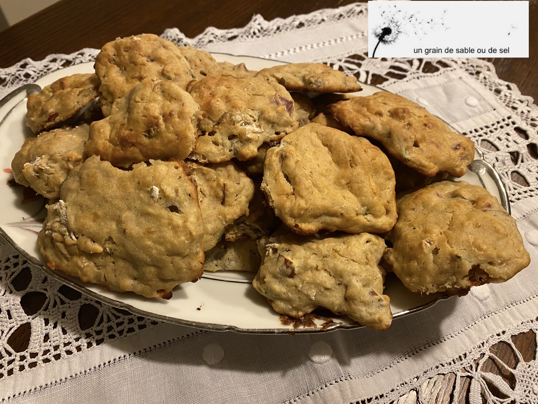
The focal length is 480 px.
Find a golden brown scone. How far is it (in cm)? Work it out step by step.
Pixel: (126, 227)
Edges: (44, 223), (202, 231)
Apparent span = √((202 - 44)² + (231 - 223)²) = 158 px
Real span ≈ 8.3 cm
Depth = focal length × real span / apparent span = 480 × 8.3 / 158 = 25.2 cm
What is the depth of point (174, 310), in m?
0.263
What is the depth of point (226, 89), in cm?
27.7
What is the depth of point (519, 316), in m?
0.315
